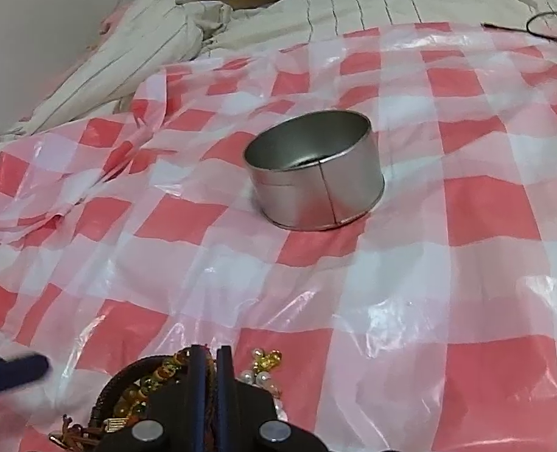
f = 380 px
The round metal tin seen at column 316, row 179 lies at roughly 238mm from the camera.
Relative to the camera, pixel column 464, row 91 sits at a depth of 332mm.
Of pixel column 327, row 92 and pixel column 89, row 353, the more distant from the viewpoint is pixel column 327, row 92.
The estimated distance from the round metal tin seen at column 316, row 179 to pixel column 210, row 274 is 91mm.
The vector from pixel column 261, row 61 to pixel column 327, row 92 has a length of 179mm.
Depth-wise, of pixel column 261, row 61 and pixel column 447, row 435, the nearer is pixel column 447, row 435.
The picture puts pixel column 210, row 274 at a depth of 233mm.
